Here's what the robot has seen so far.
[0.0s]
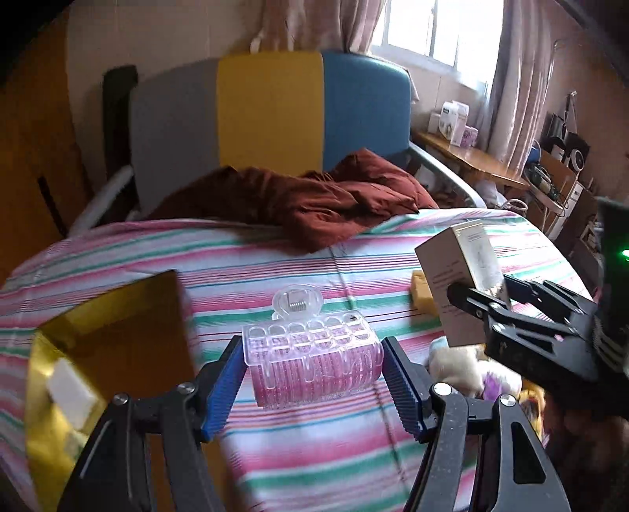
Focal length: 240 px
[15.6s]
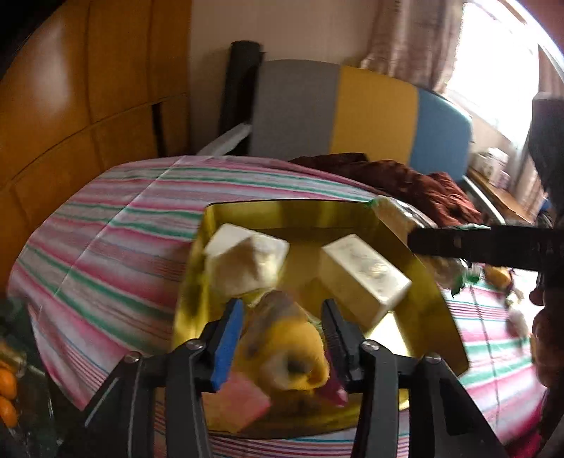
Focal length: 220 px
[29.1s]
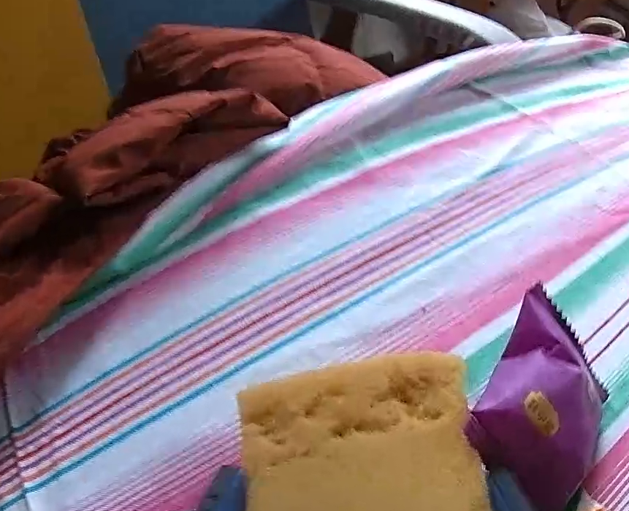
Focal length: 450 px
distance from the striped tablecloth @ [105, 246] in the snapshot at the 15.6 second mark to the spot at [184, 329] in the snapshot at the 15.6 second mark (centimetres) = 25
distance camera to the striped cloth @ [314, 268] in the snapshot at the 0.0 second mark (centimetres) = 33
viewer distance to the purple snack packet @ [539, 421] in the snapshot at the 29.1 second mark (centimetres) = 10
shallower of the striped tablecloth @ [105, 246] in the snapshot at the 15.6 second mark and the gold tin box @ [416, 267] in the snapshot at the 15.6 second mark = gold tin box
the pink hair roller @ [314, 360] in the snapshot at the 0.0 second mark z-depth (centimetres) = 10
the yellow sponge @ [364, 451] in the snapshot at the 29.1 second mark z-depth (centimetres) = 11
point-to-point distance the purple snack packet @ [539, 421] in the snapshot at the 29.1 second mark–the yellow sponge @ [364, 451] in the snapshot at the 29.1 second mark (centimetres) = 5
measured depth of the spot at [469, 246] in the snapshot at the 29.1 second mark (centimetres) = 20
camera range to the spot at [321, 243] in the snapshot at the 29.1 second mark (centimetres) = 21
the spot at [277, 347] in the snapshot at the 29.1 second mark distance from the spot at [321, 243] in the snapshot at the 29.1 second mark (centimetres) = 6
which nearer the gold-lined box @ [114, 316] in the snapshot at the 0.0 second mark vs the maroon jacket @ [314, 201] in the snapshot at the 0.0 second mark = gold-lined box
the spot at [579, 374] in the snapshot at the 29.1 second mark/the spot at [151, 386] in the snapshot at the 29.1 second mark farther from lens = spot at [151, 386] in the snapshot at the 29.1 second mark
